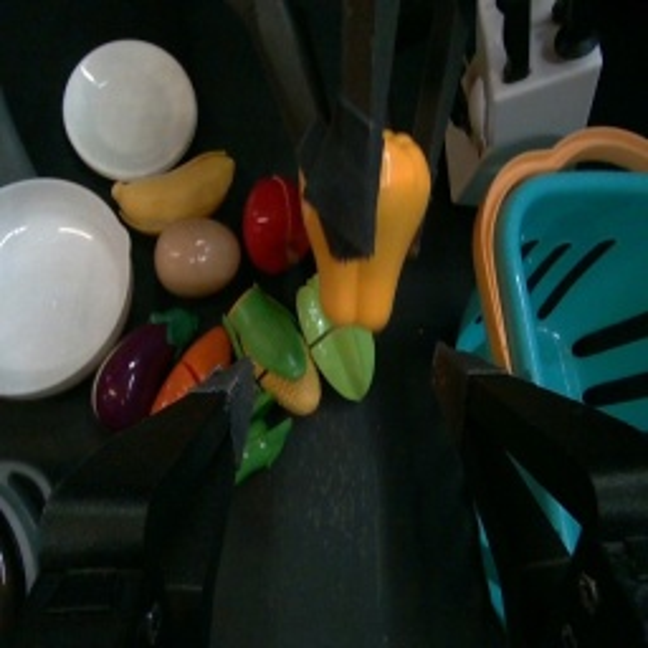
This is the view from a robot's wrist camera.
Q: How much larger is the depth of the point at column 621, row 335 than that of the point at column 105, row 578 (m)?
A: 0.239 m
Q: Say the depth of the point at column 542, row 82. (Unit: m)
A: 0.272 m
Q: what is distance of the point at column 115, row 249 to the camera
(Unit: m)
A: 0.303 m
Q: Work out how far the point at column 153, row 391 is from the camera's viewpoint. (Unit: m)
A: 0.267 m
